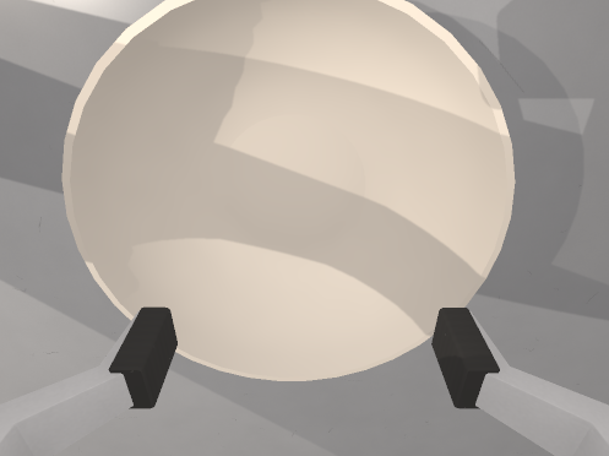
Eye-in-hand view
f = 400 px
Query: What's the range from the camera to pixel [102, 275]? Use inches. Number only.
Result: 7.2
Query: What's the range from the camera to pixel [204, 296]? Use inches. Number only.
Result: 8.7
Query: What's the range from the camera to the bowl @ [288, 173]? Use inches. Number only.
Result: 8.3
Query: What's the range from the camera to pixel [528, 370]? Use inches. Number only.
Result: 11.4
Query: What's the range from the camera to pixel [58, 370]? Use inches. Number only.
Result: 11.1
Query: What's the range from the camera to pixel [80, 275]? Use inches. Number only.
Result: 9.6
